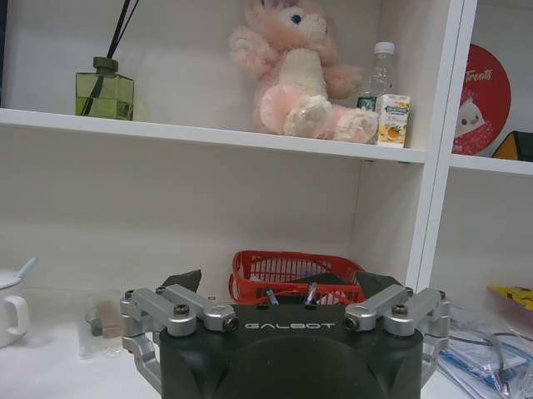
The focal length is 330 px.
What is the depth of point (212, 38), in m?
0.634
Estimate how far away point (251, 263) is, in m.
0.686
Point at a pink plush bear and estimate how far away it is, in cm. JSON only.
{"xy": [289, 49], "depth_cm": 54.2}
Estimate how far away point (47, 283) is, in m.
0.679
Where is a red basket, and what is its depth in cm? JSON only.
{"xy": [260, 272], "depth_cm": 69.0}
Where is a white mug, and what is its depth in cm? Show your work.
Location: (13, 307)
Edge pixels: (14, 277), (14, 341)
Span in pixels = 341 - 277 = 64 px
Physical span: about 9.5 cm
Depth = focal length * physical span / span in pixels = 330 * 9.5 / 64 = 49.0 cm
